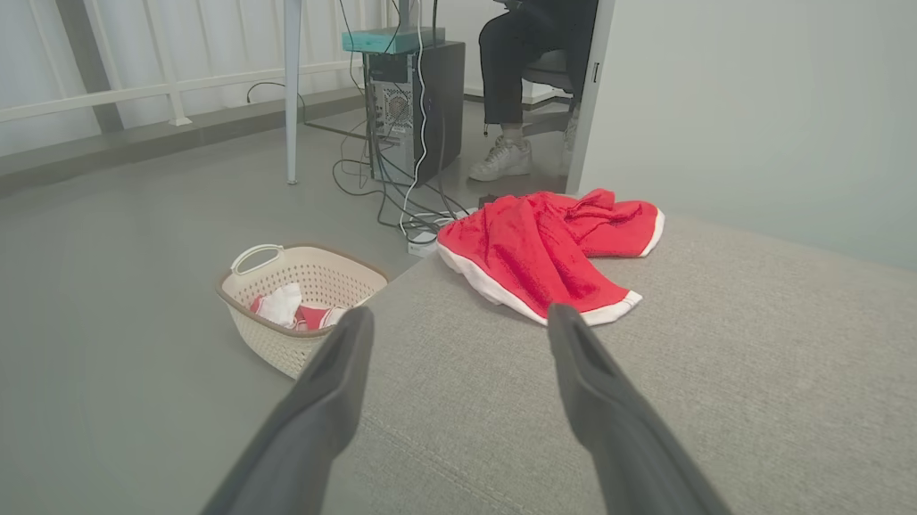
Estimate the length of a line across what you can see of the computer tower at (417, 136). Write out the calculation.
Actual span ≈ 45.2 cm
Endpoints: (415, 52), (419, 183)
Apparent span = sqrt((419 - 415)^2 + (183 - 52)^2) = 131 px
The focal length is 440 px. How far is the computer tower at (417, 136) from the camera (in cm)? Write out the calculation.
Distance from the camera = focal length * actual span / apparent span = 440 * 45.2 / 131 = 151.8 cm
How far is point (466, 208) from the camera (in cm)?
161.0
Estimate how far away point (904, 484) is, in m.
0.244
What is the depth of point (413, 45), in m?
1.346
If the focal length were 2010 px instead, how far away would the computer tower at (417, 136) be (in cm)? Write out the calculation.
Distance from the camera = focal length * actual span / apparent span = 2010 * 45.2 / 131 = 693.5 cm
